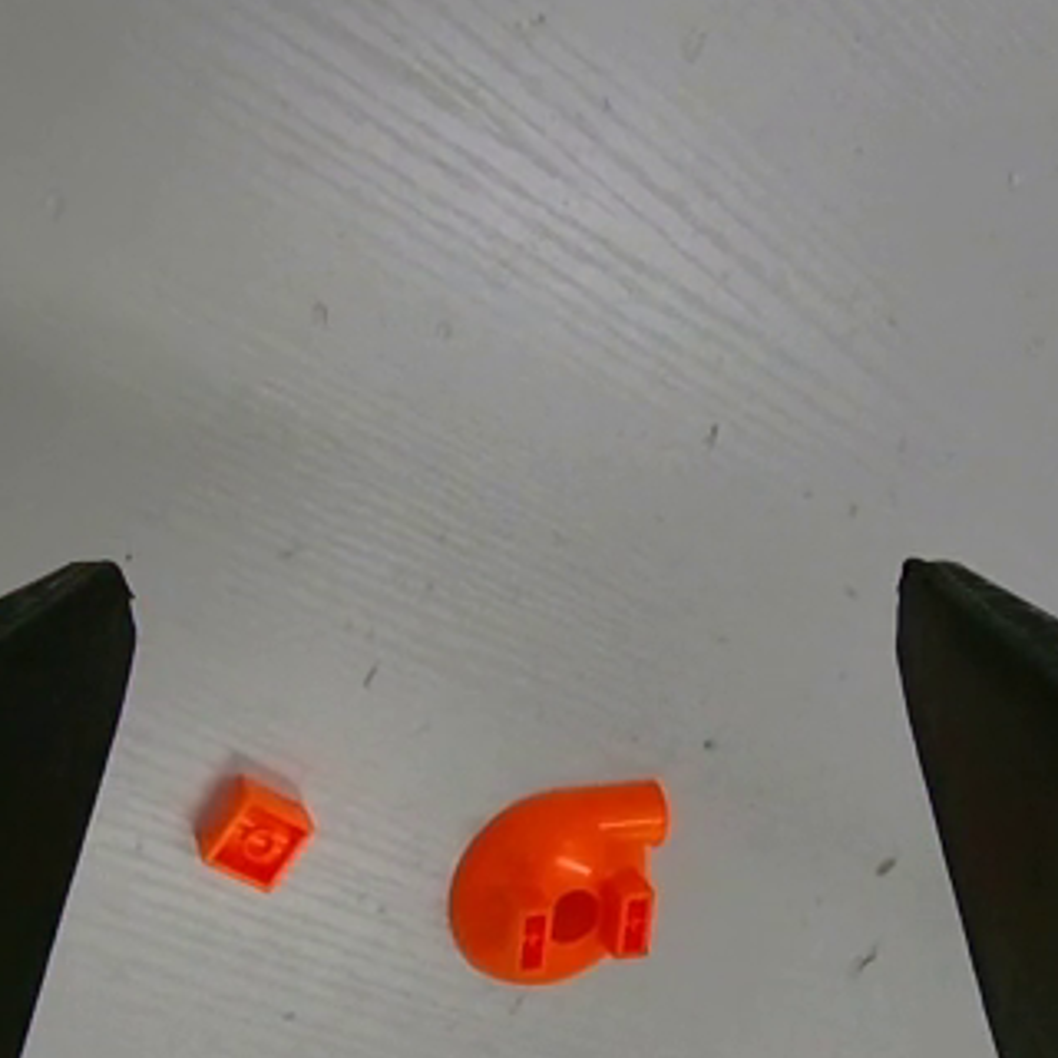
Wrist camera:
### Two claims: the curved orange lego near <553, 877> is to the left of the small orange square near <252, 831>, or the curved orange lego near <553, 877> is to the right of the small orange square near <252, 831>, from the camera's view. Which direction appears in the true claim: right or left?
Right.

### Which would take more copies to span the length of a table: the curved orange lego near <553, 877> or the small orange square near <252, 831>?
The small orange square.

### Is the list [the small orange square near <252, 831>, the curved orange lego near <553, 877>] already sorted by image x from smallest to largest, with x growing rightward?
Yes.

